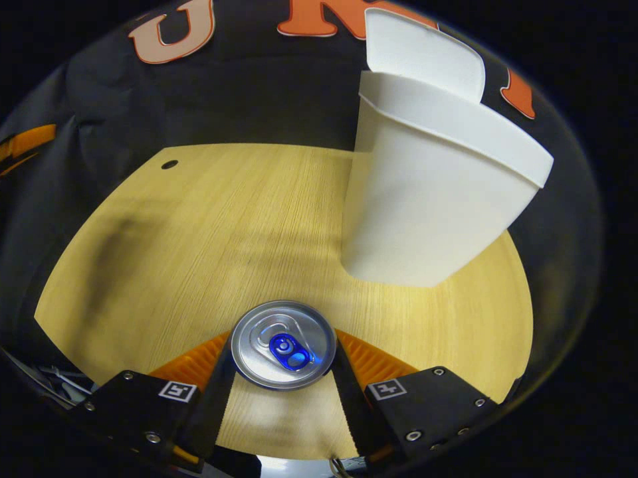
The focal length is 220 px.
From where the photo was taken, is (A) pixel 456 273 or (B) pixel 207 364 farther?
(A) pixel 456 273

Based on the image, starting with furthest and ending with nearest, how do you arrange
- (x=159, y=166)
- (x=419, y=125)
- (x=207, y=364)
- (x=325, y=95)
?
(x=159, y=166), (x=325, y=95), (x=419, y=125), (x=207, y=364)

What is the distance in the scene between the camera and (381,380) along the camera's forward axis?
0.256 feet

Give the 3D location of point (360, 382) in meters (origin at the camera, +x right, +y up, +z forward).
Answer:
(0.024, -0.076, 0.078)

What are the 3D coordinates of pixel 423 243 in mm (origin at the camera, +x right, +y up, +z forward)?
(117, -5, 216)

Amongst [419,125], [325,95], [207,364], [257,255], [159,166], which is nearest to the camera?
[207,364]

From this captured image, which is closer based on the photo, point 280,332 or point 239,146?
point 280,332

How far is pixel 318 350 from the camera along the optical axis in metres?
0.115

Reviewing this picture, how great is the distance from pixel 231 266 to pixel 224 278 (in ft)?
0.080

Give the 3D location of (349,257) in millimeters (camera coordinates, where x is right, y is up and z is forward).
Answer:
(43, -28, 290)

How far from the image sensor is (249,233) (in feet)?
1.116

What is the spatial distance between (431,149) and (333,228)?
25.5 centimetres

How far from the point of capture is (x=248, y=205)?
38.3 cm

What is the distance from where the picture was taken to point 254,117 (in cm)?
44.3

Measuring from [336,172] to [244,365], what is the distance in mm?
469

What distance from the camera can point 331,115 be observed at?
1.419 ft

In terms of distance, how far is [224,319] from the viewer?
24.2 centimetres

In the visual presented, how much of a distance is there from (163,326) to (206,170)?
16.25 inches

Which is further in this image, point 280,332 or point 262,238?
point 262,238

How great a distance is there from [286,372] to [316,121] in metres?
0.546

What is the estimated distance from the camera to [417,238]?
211mm

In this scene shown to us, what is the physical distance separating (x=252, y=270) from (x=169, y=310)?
0.144 meters

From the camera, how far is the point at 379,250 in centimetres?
24.4
